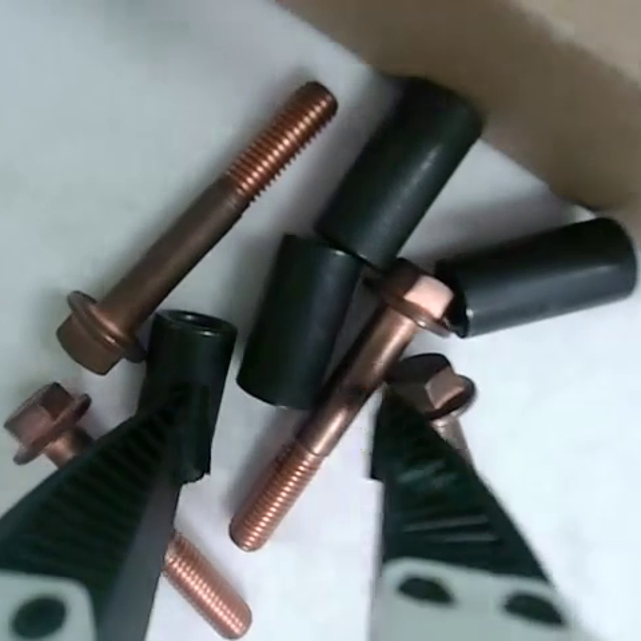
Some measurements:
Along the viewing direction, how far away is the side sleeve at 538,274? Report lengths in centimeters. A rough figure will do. Approximately 11 cm
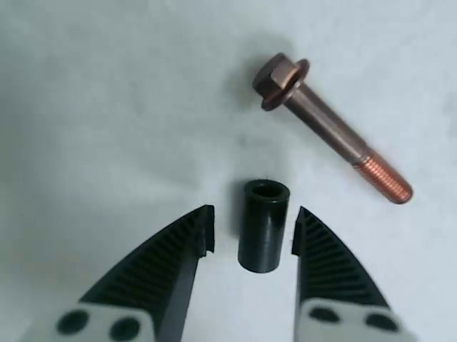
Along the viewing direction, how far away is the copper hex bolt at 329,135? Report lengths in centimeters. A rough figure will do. Approximately 11 cm
